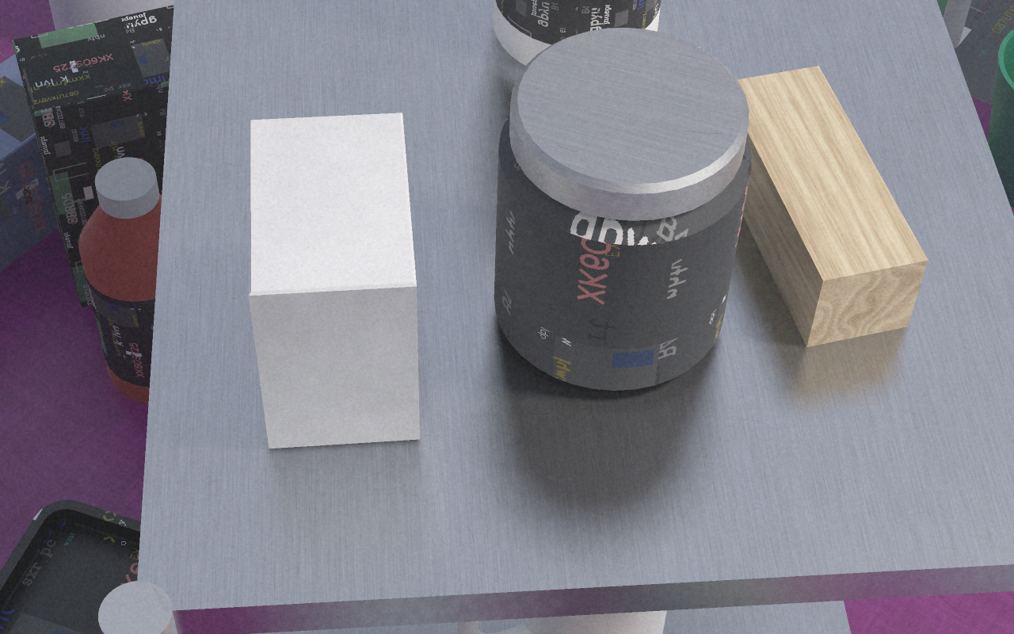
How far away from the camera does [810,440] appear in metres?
0.556

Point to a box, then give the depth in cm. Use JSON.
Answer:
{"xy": [333, 280], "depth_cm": 49.5}

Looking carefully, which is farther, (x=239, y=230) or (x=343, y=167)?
(x=239, y=230)

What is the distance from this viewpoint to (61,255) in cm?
103.6

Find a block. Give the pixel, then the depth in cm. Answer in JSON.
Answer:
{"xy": [825, 213], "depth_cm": 57.4}

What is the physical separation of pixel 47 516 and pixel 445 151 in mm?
375

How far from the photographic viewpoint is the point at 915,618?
0.894 meters

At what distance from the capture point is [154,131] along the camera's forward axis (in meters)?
0.931

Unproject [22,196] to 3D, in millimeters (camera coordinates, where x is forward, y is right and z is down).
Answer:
(1008, -276, -69)

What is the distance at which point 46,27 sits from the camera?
3.817ft

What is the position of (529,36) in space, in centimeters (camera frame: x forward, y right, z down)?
(65.2, 0.8, -10.4)

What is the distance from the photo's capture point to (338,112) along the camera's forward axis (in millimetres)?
646

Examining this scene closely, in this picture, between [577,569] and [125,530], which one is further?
[125,530]

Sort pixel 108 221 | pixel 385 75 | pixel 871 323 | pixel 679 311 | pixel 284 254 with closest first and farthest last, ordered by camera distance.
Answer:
pixel 284 254, pixel 679 311, pixel 871 323, pixel 385 75, pixel 108 221

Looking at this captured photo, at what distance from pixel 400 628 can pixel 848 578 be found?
0.378 meters

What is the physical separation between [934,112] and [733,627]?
318 millimetres

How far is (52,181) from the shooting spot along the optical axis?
93.2 cm

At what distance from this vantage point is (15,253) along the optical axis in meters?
1.028

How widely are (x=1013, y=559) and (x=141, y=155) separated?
56.0 cm
